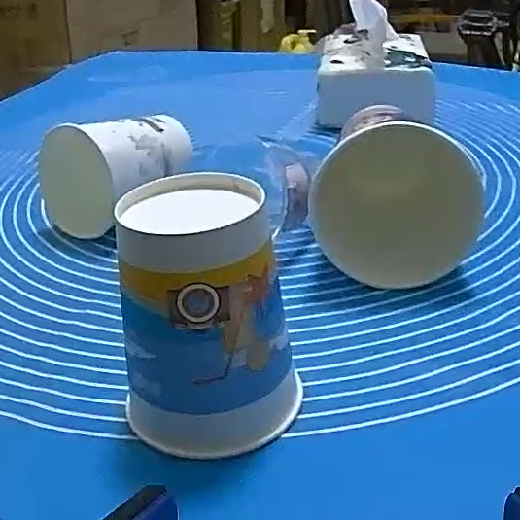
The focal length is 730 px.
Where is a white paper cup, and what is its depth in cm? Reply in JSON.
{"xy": [210, 367], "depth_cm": 24.1}
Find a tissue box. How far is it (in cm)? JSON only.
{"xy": [351, 86], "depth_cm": 53.5}
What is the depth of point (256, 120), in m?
0.584
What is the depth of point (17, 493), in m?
0.240
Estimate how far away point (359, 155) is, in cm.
32.5
